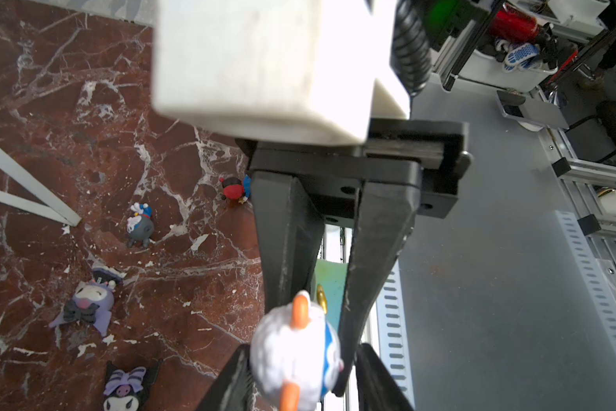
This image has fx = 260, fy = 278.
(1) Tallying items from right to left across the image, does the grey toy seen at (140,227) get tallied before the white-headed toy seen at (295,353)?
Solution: no
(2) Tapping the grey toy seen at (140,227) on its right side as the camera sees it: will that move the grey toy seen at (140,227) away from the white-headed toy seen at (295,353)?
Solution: yes
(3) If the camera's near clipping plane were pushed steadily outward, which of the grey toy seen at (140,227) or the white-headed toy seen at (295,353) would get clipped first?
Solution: the white-headed toy
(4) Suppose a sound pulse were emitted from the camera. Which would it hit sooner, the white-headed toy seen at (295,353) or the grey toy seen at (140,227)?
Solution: the white-headed toy
